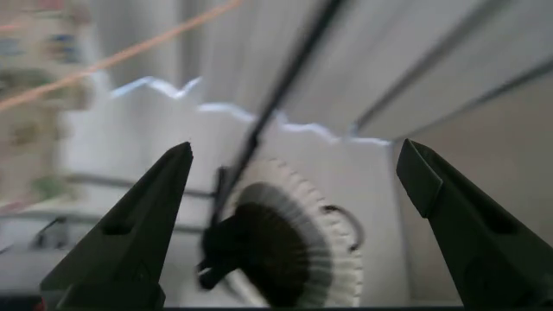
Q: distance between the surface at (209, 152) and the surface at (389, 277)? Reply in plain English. They're about 98.0 cm apart.
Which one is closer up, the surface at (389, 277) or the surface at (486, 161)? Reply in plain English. The nearer one is the surface at (486, 161).
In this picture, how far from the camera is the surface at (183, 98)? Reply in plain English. Roughly 121.0 cm from the viewpoint.
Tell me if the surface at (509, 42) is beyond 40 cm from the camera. yes
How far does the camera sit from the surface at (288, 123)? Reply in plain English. 131.0 cm.
